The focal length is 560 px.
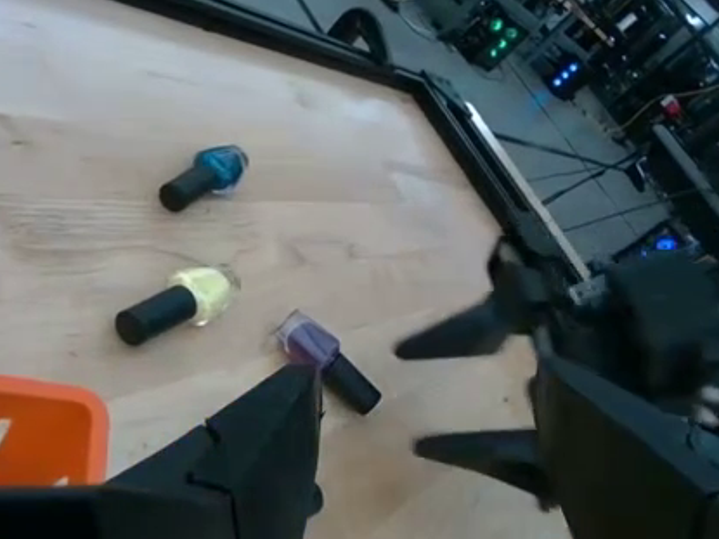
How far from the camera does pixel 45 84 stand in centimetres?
28.3

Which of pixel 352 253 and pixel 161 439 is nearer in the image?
pixel 161 439

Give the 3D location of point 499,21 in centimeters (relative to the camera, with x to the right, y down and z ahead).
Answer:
(119.7, -211.0, 475.6)

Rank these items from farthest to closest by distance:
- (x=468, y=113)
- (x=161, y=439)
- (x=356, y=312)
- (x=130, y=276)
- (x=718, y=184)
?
(x=718, y=184), (x=468, y=113), (x=356, y=312), (x=130, y=276), (x=161, y=439)

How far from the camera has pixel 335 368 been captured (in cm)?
28.1

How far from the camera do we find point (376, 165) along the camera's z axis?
0.477 meters

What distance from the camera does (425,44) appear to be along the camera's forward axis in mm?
4158

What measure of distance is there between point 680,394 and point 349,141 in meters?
0.319

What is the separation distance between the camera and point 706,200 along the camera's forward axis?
95.3cm

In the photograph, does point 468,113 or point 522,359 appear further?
point 468,113

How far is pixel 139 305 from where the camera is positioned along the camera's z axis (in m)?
0.227

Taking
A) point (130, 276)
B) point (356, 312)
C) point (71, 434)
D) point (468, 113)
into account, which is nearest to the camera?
point (71, 434)

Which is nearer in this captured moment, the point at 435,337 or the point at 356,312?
the point at 435,337

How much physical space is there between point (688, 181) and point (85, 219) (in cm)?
104.7

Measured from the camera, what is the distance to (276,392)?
8.6cm

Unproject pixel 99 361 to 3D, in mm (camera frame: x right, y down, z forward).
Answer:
(-100, 35, 218)

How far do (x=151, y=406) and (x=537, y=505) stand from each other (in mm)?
250

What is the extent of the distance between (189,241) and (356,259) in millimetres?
123

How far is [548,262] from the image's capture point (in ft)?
0.948

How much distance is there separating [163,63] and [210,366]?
0.214 meters

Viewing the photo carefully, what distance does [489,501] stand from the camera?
1.049 feet

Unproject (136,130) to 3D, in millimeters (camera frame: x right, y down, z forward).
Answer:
(-121, -75, 306)

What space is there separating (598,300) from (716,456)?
215mm
